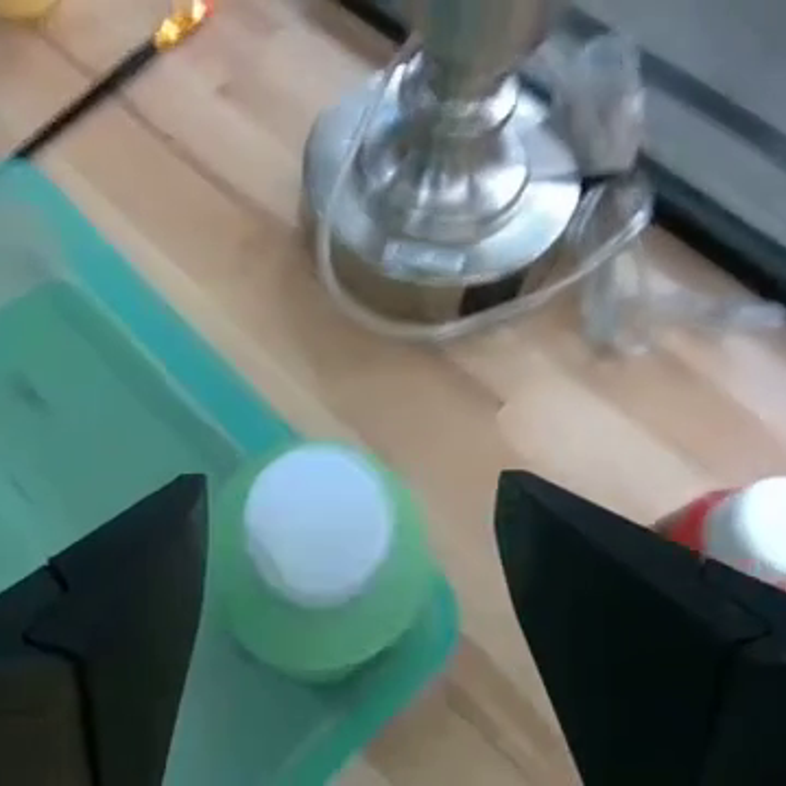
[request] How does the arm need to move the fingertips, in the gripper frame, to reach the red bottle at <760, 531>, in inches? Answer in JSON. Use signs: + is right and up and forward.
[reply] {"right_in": 4.5, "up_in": -1.9, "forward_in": 2.7}
